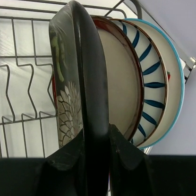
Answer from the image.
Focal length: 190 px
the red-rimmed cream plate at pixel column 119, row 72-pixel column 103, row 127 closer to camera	Pixel column 103, row 127.
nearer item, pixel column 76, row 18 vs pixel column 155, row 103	Pixel column 76, row 18.
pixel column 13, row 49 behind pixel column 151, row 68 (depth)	8.3 centimetres.
